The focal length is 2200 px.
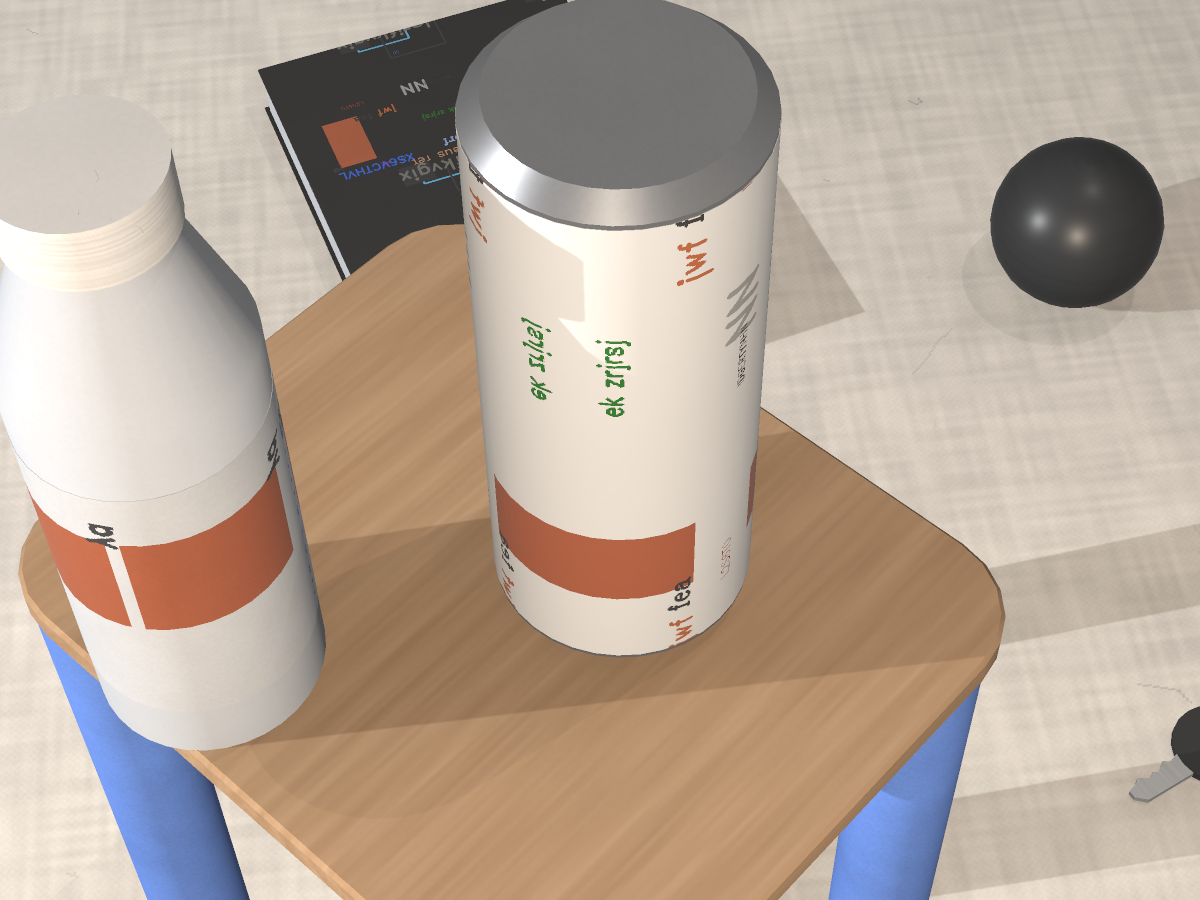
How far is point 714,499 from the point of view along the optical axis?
0.410 meters

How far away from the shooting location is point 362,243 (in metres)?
0.763

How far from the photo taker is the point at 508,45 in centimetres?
36.1

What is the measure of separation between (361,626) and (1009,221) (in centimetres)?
36.0

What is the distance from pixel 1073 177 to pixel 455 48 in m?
0.239

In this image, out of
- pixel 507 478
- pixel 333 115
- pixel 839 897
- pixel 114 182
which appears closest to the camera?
pixel 114 182

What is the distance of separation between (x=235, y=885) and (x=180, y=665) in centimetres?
18.2

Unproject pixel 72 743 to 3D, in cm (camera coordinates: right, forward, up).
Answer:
(-16.0, 66.7, -8.9)

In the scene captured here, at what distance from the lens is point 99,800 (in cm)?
65.5

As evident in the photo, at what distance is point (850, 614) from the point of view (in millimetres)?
452

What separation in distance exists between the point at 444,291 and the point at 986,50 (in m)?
0.405

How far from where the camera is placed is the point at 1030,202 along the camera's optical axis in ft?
2.402

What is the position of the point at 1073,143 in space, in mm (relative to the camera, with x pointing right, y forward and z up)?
(159, 739, 103)

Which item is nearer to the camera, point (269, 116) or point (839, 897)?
point (839, 897)

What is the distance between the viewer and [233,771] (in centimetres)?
43.2

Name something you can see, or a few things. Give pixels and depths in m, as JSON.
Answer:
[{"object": "can", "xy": [619, 312], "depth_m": 0.358}]

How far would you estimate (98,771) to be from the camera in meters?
0.516

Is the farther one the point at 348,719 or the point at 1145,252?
the point at 1145,252
